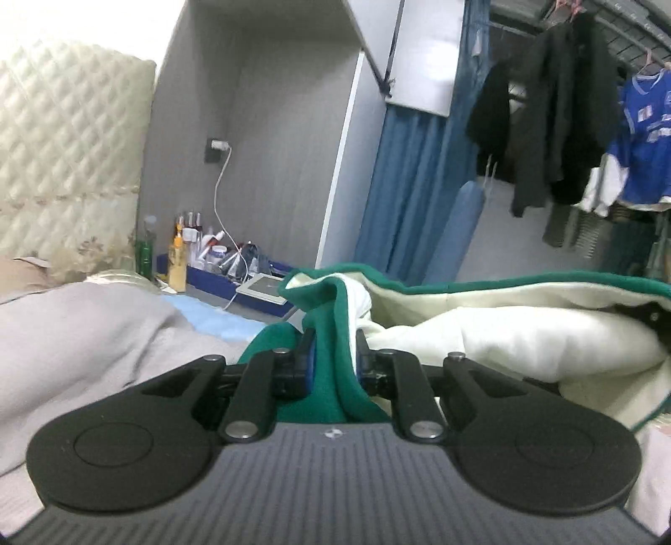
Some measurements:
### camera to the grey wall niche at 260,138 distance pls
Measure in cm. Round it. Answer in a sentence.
In camera coordinates, the grey wall niche at 260,138 has a depth of 109 cm.

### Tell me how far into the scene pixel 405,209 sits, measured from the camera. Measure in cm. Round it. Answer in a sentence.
In camera coordinates, pixel 405,209 has a depth of 173 cm.

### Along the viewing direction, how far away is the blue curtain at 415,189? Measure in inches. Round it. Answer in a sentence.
Along the camera's viewing axis, the blue curtain at 415,189 is 67 in out.

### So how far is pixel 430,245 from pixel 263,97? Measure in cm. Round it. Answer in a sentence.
distance from pixel 430,245 to pixel 263,97 is roughly 117 cm

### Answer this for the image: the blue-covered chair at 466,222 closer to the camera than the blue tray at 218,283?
no

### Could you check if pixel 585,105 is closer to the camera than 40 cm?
no

